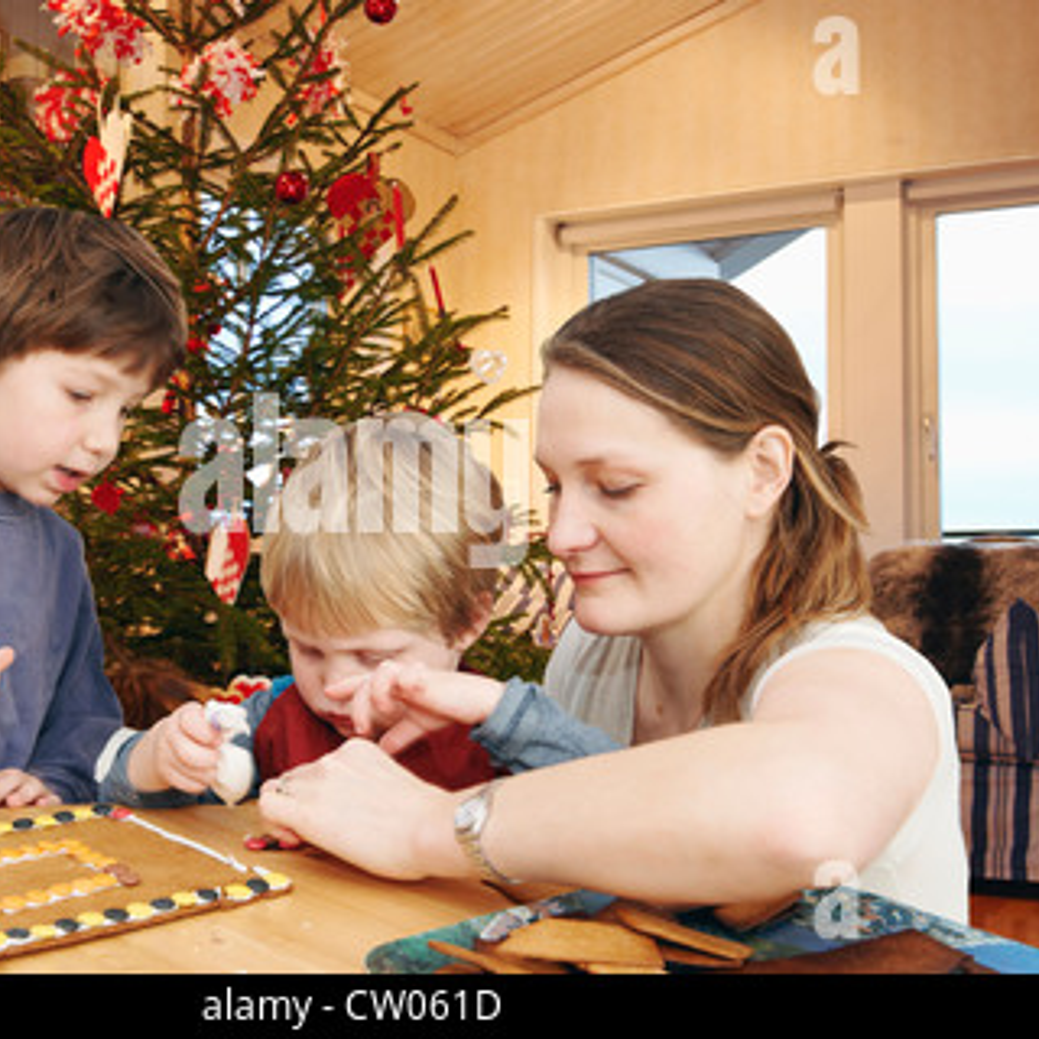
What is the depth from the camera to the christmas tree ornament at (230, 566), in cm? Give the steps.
Edges: (233, 517), (223, 602)
Real size across the view ≈ 14.5 cm
Size in pixels = √((233 − 223)² + (602 − 517)²) = 86 px
Focal length ≈ 1150 px
Distance from the camera = focal length × real size / size in pixels = 1150 × 14.5 / 86 = 193.9 cm
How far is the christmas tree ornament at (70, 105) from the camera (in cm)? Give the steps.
Edges: (60, 75), (60, 144)
Real size across the view ≈ 13.1 cm
Size in pixels = 144 − 75 = 69 px
Distance from the camera = focal length × real size / size in pixels = 1150 × 13.1 / 69 = 218.3 cm
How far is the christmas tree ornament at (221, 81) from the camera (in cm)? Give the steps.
Edges: (181, 89), (236, 38)
Real size across the view ≈ 13.8 cm
Size in pixels = √((236 − 181)² + (89 − 38)²) = 75 px
Distance from the camera = focal length × real size / size in pixels = 1150 × 13.8 / 75 = 211.6 cm
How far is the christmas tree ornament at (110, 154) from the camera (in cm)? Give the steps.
Edges: (119, 108), (99, 211)
Real size across the view ≈ 17.3 cm
Size in pixels = √((119 − 99)² + (211 − 108)²) = 105 px
Distance from the camera = focal length × real size / size in pixels = 1150 × 17.3 / 105 = 189.5 cm
